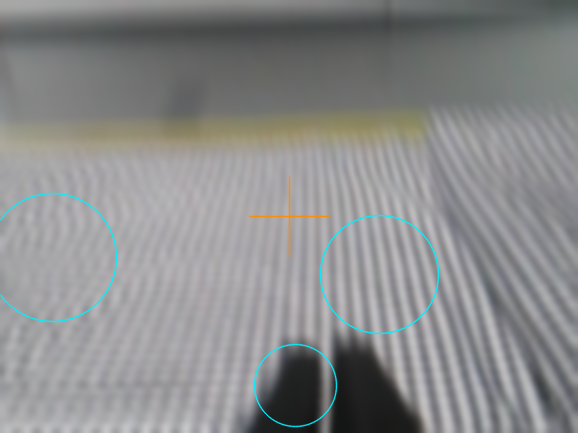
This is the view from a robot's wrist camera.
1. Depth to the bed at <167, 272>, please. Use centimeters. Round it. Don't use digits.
One hundred six centimetres
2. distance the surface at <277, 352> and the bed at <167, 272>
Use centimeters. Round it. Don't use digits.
Twenty-five centimetres
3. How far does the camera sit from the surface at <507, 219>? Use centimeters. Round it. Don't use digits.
One hundred centimetres
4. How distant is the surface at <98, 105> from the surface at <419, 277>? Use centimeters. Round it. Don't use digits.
Two hundred seventy-seven centimetres
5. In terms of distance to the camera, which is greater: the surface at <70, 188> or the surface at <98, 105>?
The surface at <98, 105>
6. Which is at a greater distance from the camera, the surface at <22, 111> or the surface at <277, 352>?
The surface at <22, 111>
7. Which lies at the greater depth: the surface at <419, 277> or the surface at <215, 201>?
The surface at <215, 201>
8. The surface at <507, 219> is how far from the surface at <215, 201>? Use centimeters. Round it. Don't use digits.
Fifty centimetres
